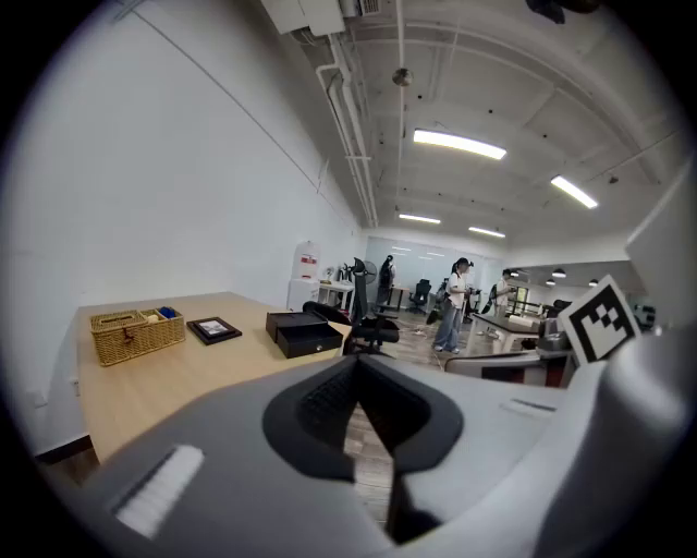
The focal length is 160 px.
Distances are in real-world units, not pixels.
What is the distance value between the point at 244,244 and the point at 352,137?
2.008 m

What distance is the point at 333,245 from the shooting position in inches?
126.47

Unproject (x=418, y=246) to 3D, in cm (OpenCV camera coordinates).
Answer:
(207.0, -97.2, 485.0)

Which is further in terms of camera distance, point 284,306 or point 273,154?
point 284,306

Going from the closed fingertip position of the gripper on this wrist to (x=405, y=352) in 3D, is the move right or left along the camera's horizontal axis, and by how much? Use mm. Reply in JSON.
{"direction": "right", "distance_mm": 769}

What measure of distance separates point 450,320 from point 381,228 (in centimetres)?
363.0

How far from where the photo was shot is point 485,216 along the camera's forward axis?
13.166 feet

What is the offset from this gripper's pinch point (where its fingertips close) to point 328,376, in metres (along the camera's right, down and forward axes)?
(-0.020, -0.003, -0.034)

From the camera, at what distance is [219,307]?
735 mm

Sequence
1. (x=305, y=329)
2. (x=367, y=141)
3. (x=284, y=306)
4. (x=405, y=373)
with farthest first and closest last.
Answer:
(x=367, y=141) > (x=284, y=306) > (x=305, y=329) > (x=405, y=373)

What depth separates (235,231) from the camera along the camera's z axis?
1.058 metres

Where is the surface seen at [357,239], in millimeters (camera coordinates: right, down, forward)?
(178, -1239, 5133)

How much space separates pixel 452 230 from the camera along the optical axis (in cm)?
460.2

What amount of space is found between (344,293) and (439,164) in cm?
343.6

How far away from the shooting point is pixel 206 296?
32.81 inches

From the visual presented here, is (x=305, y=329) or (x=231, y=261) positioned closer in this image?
(x=305, y=329)

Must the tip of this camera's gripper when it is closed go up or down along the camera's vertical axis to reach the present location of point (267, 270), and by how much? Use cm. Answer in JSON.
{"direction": "up", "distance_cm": 12.4}

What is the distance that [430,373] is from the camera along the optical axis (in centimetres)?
7.1

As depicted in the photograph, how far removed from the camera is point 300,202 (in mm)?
1821

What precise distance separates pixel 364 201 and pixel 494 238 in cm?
436.6

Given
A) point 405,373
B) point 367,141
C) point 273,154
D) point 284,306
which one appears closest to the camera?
point 405,373

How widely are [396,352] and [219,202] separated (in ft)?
8.371

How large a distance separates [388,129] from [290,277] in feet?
10.261

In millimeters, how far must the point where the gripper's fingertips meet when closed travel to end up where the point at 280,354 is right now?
511

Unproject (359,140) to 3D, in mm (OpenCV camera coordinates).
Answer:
(99, -1764, 1730)

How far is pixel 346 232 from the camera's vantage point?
3.917m

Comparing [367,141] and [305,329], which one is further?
[367,141]
